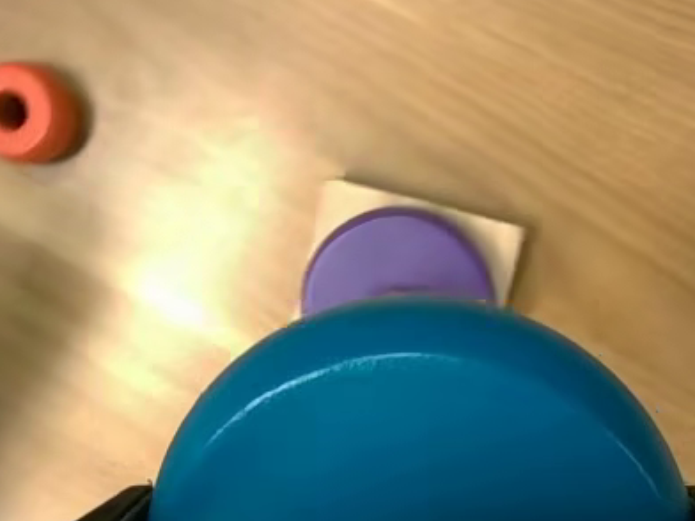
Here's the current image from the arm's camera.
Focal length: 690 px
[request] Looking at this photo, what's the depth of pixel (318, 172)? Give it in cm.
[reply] 30.5 centimetres.
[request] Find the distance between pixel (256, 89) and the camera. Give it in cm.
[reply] 30.6 centimetres.
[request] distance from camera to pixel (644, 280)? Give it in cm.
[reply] 28.6 centimetres.
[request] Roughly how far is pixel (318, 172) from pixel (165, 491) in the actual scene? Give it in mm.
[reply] 234 millimetres.
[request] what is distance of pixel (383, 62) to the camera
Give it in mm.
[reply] 295 millimetres.
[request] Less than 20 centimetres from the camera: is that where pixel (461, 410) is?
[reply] Yep.
